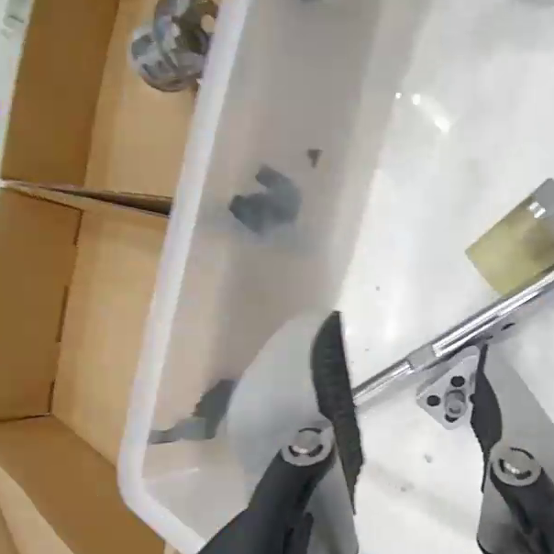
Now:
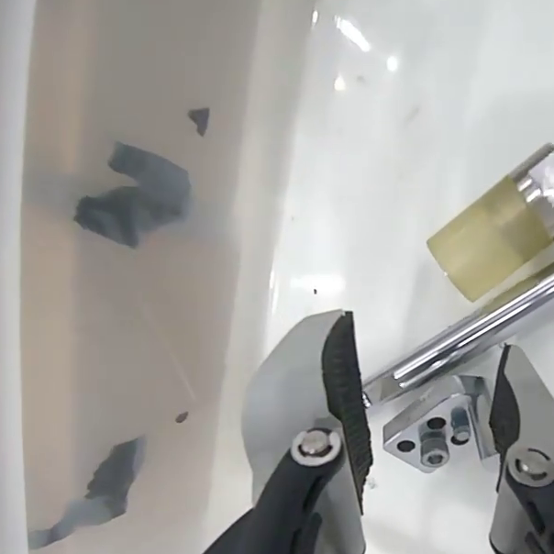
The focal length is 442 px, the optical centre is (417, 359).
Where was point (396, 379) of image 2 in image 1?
[434, 350]
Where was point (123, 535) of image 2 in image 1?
[211, 455]
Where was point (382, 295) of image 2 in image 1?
[432, 290]
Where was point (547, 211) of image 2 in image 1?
[550, 225]
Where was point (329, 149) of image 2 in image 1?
[402, 184]
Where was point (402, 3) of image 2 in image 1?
[463, 86]
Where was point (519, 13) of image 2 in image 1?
[545, 92]
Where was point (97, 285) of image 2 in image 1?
[233, 258]
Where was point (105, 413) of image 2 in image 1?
[217, 356]
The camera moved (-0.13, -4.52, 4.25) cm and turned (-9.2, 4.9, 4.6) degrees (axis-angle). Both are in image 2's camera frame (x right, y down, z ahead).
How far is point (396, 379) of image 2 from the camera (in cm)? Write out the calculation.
In image 1: (434, 350)
Lens distortion: small
Corrected for the turn = (434, 350) rotated by (9.2, -4.9, -4.6) degrees = (392, 278)
Disparity in y = 278 - 379 = -101 px
Pixels from centre = 278 - 359 = -81 px
Depth = (focal length * move down - pixels from centre * move ahead) / disparity = (442 * (-4.52) - (-81) * 4.25) / (-101) = (-1997.84 - (-344.25)) / (-101) = -1653.59 / (-101) = 16.4 cm
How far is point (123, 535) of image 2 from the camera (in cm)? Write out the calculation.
In image 1: (211, 455)
Lens distortion: too large to triangulate
Depth ≈ 16.4 cm
